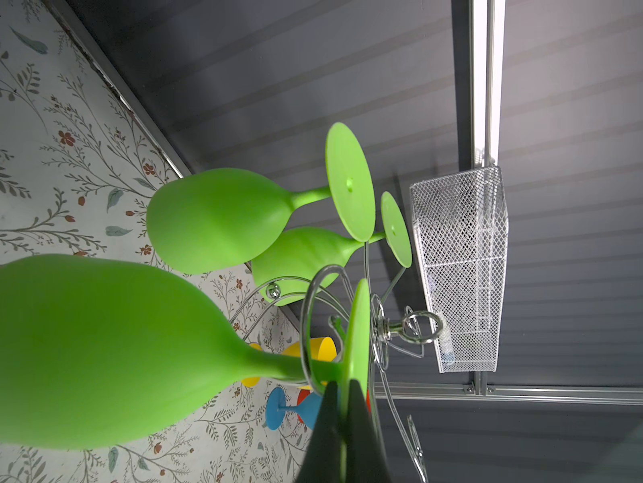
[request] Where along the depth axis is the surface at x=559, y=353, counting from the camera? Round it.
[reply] 64 cm
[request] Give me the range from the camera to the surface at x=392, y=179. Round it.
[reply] 43 cm
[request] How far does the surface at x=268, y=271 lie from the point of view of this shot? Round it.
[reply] 31 cm
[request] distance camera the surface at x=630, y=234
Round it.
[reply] 40 cm
